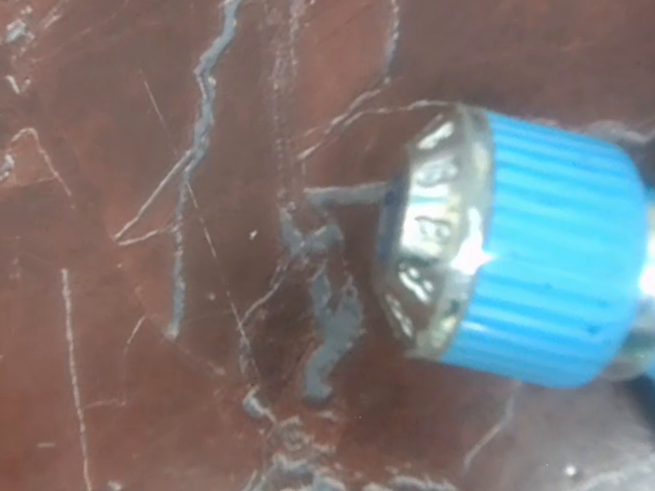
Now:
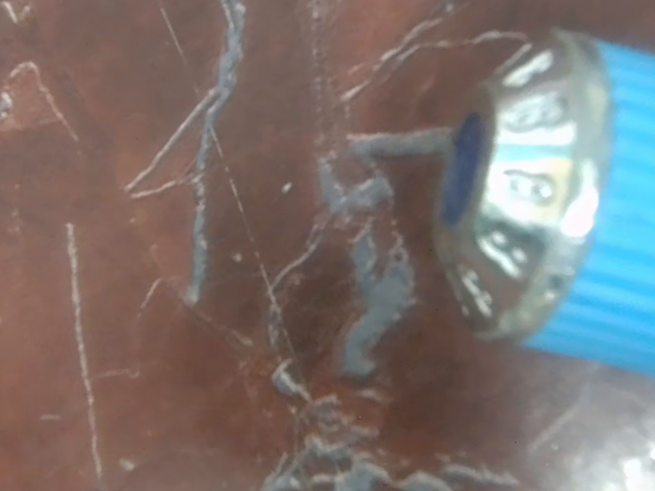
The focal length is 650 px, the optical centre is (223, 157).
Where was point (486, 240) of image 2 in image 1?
[404, 274]
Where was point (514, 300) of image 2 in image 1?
[426, 322]
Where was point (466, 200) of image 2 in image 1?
[391, 242]
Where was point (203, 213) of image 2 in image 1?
[182, 258]
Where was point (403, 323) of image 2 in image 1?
[354, 351]
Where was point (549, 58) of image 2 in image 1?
[451, 127]
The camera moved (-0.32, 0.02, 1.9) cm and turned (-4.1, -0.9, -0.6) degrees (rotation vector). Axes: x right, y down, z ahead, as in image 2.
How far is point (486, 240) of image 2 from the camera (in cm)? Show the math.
In image 1: (404, 274)
Lens distortion: small, but non-square pixels can throw off triangulation
Estimated depth ≈ 7.7 cm
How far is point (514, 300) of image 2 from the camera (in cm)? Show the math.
In image 1: (426, 322)
Lens distortion: small, but non-square pixels can throw off triangulation
Estimated depth ≈ 7.6 cm
